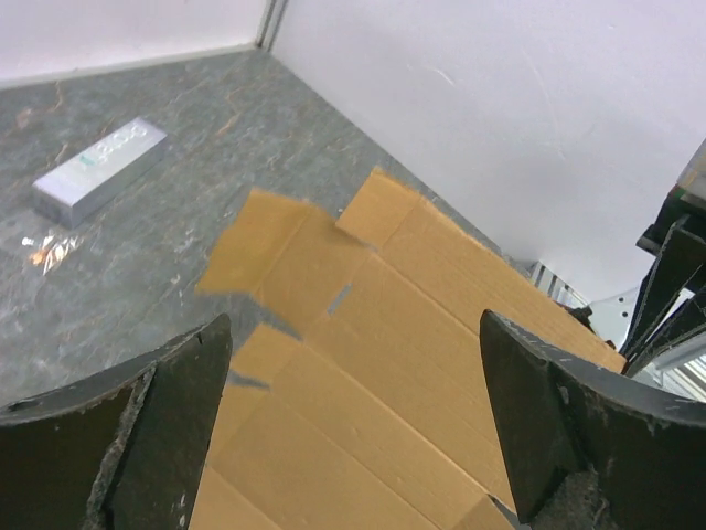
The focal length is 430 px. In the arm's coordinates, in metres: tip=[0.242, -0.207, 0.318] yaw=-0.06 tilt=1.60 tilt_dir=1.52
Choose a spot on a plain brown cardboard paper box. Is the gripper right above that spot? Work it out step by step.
Plain brown cardboard paper box: at (371, 435)
Spot straight below the gripper: (208, 516)
Offset right in the image ≈ 0.091 m
Offset up in the image ≈ 0.037 m
Image right, in the arm's axes = (cos(yaw), sin(yaw)) = (cos(-0.06), sin(-0.06)) = (0.998, -0.060)
Image up, in the arm's axes = (-sin(yaw), cos(yaw)) = (0.060, 0.998)
Move = offset right × image right + offset up × image up = 0.091 × (0.998, -0.060) + 0.037 × (0.060, 0.998) = (0.093, 0.031) m
Target = tip + move = (0.242, -0.207) + (0.093, 0.031) = (0.335, -0.176) m
Distance to move = √(0.093² + 0.031²) = 0.098 m
Lined up (within 0.02 m)? 0.098 ≥ 0.02, so no
